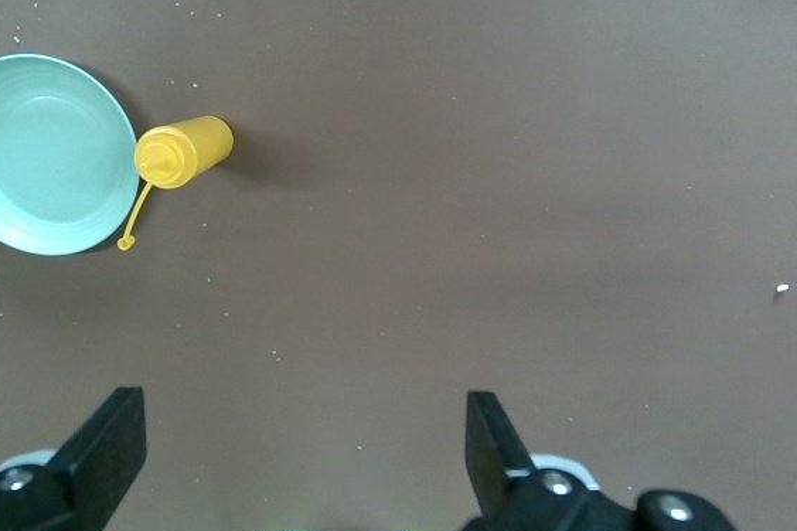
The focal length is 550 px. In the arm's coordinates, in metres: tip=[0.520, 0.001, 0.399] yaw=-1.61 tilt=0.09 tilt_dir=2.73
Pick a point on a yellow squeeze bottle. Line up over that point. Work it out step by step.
Yellow squeeze bottle: at (176, 152)
Spot straight below the gripper: (345, 184)
Gap right in the image ≈ -0.120 m
Gap up in the image ≈ 0.049 m
Image right, in the arm's axes = (cos(yaw), sin(yaw)) = (cos(-1.61), sin(-1.61)) = (-0.039, -0.999)
Image up, in the arm's axes = (-sin(yaw), cos(yaw)) = (0.999, -0.039)
Move = gap right × image right + gap up × image up = -0.120 × (-0.039, -0.999) + 0.049 × (0.999, -0.039) = (0.054, 0.118) m
New position = tip + move = (0.520, 0.001) + (0.054, 0.118) = (0.574, 0.119) m
Distance to move = √(0.054² + 0.118²) = 0.130 m
Lined up before the move (within 0.02 m)? 0.130 ≥ 0.02, so no
